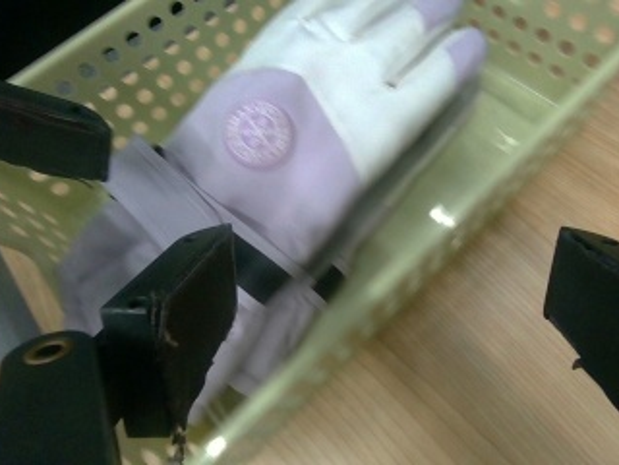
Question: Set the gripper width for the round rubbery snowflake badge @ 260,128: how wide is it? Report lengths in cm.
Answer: About 2.9 centimetres.

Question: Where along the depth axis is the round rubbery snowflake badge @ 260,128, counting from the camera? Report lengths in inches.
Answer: 7.2 inches from the camera.

